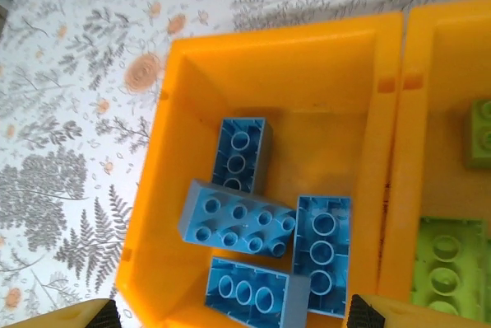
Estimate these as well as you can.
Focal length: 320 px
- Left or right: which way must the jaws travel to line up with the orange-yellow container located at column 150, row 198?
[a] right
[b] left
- b
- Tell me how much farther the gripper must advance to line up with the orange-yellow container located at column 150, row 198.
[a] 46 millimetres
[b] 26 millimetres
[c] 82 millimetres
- c
